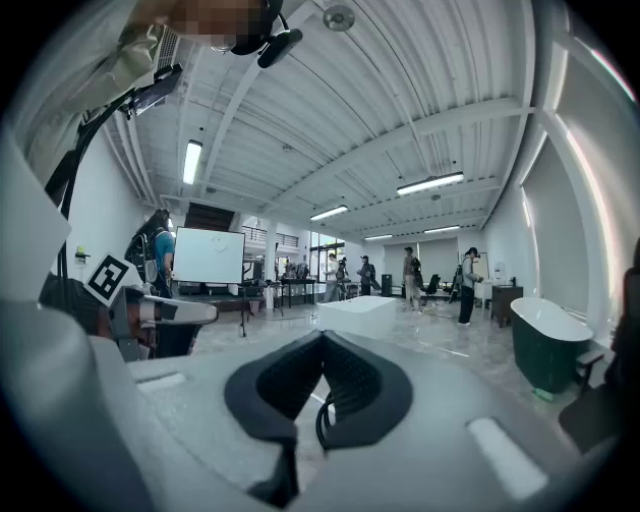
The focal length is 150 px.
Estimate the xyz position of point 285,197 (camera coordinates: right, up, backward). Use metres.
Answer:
(-0.805, 1.339, -3.356)

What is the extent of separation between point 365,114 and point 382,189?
1.91m

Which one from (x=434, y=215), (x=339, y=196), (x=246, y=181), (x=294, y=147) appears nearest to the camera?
(x=294, y=147)

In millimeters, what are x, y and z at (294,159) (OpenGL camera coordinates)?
(-441, 1644, -2321)

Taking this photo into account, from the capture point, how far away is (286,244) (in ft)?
19.20

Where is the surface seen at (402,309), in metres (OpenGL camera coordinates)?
(2.441, -1.617, -4.068)

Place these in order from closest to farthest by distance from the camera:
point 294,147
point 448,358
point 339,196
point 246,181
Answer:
point 448,358 < point 294,147 < point 246,181 < point 339,196

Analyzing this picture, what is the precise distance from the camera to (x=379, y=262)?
5.52 meters

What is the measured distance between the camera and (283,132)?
1756 millimetres

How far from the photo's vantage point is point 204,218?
3721mm

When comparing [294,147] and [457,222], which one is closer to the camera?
[294,147]

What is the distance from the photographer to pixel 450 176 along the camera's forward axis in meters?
1.83

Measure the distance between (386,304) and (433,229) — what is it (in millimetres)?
3869

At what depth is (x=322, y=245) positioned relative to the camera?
18.619 ft

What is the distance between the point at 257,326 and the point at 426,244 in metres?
6.14

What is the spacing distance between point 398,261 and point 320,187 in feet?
13.68

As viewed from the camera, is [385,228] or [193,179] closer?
[193,179]

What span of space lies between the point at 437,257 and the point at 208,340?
6.95 m

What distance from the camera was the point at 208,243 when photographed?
7.413 ft

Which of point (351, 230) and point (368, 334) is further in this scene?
point (351, 230)

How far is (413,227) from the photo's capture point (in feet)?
15.70

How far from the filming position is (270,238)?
14.488ft

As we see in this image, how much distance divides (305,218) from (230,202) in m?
2.29
